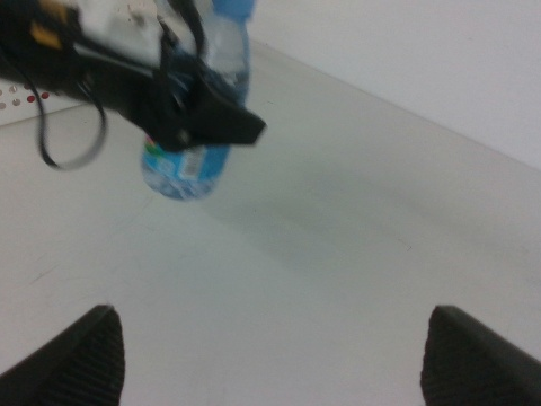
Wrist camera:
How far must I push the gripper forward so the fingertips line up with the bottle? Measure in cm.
~25.3 centimetres
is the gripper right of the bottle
yes
